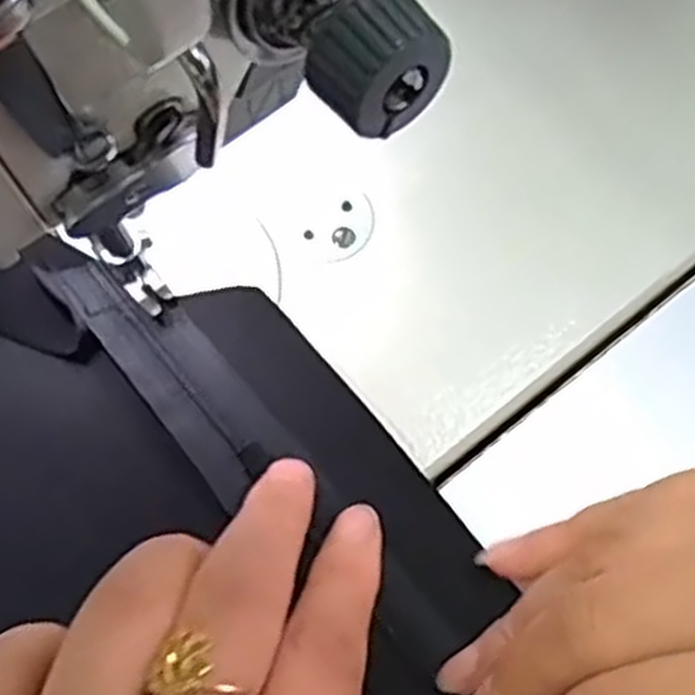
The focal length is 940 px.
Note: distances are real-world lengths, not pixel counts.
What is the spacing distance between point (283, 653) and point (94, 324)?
0.337 ft

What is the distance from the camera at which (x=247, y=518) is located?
7.76 inches

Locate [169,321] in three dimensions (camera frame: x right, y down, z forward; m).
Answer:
(-0.046, -0.006, 0.251)

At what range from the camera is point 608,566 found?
0.178 meters

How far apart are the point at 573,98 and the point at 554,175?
0.082ft

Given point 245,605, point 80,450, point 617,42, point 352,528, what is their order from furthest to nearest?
point 617,42 → point 80,450 → point 352,528 → point 245,605

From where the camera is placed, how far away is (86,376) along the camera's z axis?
24.8cm

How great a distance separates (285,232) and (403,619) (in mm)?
109

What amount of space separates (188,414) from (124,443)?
1.9 cm

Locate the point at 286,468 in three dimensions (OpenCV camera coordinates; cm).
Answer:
(-1.4, 2.8, 21.9)

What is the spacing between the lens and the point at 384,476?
0.228 metres

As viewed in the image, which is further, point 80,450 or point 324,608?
point 80,450

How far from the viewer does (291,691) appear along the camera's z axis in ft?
0.574

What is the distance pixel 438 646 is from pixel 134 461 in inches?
3.47

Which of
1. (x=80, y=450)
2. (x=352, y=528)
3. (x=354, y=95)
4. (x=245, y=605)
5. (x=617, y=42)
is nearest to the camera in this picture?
(x=354, y=95)

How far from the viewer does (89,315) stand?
24.4cm

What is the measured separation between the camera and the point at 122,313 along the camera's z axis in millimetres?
248

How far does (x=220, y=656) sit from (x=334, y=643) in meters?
0.028

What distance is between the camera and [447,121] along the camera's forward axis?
10.96 inches

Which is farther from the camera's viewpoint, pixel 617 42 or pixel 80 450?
pixel 617 42

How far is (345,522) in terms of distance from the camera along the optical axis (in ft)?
0.719

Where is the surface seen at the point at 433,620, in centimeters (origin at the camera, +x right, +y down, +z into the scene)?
(2.1, 6.5, 21.8)

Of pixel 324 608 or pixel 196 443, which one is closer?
pixel 324 608
